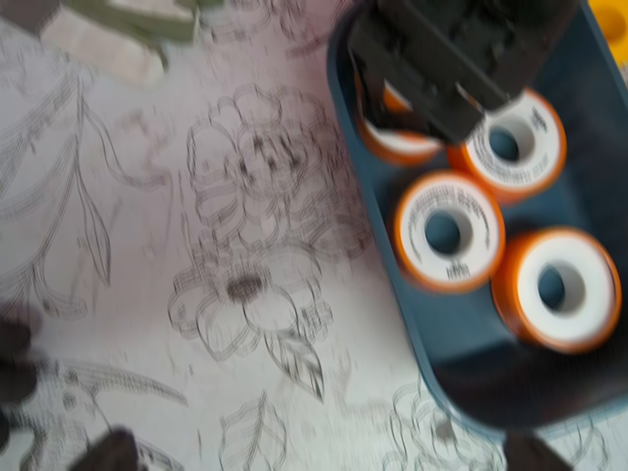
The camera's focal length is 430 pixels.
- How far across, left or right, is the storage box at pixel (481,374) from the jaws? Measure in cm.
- right: 10.2 cm
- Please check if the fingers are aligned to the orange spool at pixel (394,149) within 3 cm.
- no
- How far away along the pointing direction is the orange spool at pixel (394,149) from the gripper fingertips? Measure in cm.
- ~21.0 cm
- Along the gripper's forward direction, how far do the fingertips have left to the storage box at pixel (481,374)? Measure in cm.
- ~14.4 cm
